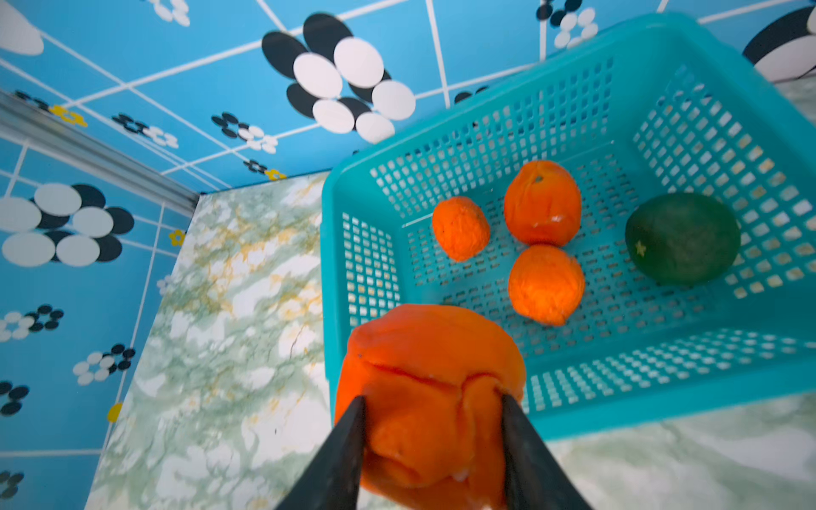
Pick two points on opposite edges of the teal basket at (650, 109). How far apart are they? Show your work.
Physical span: about 28.3 cm
Opposite edges: (563, 53), (577, 433)
Span in pixels = sqrt((577 - 563)^2 + (433 - 53)^2) = 380 px
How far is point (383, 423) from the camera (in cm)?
8.3
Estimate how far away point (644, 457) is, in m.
0.227
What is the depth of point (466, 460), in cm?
8.0
